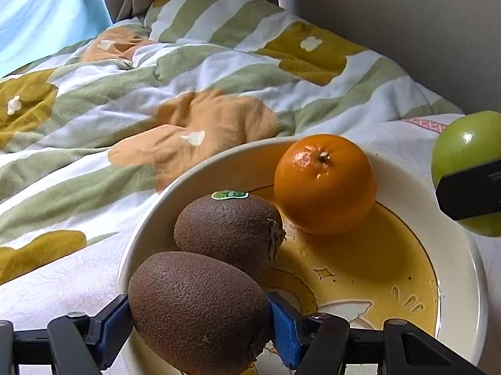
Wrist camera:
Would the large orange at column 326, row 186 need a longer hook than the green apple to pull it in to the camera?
yes

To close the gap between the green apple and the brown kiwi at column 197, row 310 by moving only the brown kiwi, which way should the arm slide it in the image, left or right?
right

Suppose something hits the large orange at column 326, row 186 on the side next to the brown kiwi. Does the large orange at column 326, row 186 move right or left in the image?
right

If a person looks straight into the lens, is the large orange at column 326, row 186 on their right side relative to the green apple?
yes

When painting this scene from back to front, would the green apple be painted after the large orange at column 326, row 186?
yes

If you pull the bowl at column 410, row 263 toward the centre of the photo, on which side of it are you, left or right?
left

